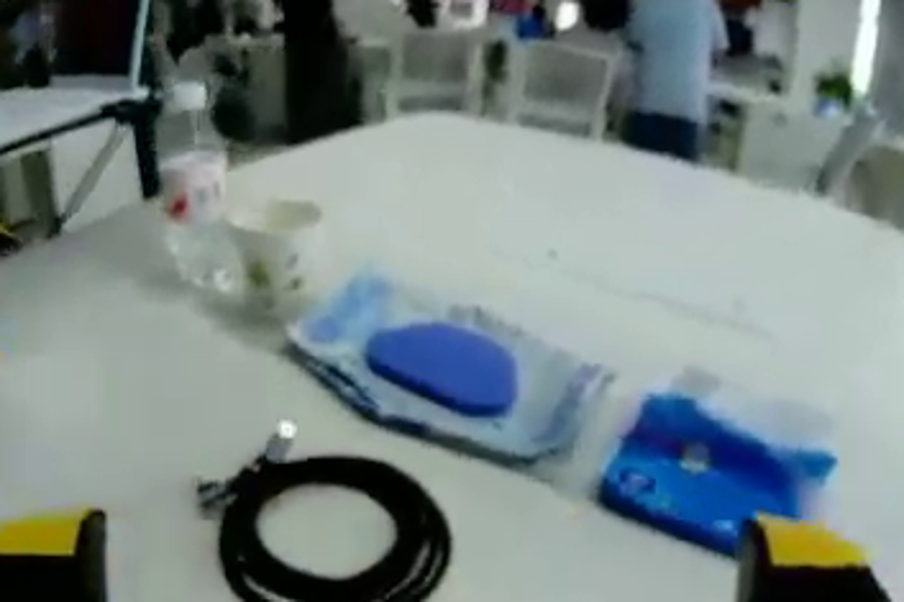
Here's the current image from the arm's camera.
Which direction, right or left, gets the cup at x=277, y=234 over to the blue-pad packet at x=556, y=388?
right

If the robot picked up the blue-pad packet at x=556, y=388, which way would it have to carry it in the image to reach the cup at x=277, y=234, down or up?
up

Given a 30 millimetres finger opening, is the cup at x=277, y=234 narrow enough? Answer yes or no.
no

